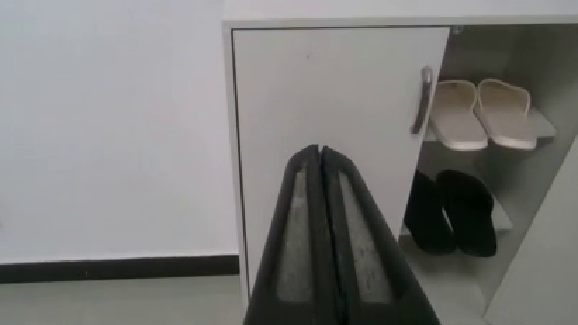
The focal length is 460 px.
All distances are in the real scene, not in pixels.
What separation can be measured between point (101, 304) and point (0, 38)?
2.063 ft

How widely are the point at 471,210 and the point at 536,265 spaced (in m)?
0.138

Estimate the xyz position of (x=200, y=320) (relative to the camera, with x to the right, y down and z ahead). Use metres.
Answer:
(-0.207, 0.366, 1.051)

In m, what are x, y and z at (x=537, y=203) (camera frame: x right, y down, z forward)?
(0.399, 0.066, 0.740)

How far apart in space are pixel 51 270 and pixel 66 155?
1.168 ft

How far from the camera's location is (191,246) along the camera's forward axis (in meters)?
1.094

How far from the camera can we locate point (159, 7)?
0.751 m

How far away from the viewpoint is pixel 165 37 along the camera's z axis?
2.559ft

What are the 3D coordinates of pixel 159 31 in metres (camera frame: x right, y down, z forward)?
(-0.216, -0.217, 0.773)

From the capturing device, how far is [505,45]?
0.846 m

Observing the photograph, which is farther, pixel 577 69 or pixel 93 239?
pixel 93 239

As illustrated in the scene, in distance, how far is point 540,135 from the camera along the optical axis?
27.85 inches

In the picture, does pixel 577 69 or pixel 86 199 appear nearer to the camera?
pixel 577 69

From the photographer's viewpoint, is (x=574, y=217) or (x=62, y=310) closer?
(x=574, y=217)

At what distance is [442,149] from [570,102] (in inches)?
12.32

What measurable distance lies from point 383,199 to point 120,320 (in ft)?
2.372

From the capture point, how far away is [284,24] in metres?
0.485

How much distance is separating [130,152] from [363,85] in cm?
55.3

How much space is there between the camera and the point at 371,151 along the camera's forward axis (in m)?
0.607

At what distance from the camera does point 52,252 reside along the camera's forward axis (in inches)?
41.95

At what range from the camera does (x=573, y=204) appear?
27.19 inches

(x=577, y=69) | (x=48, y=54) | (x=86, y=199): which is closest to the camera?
(x=577, y=69)

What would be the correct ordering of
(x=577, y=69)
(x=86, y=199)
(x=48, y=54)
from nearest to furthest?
(x=577, y=69)
(x=48, y=54)
(x=86, y=199)
